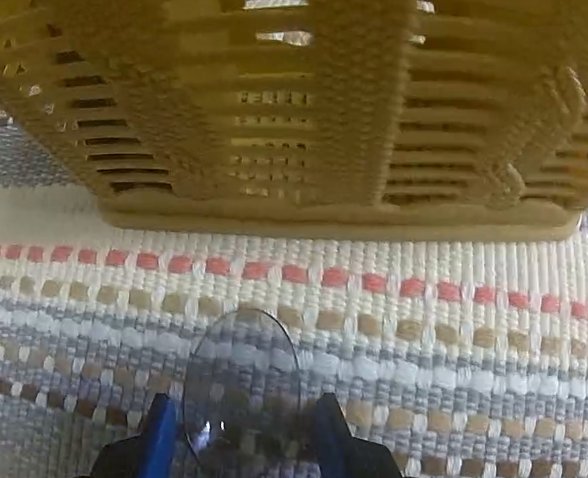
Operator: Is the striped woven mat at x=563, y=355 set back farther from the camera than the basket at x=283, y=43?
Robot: Yes.
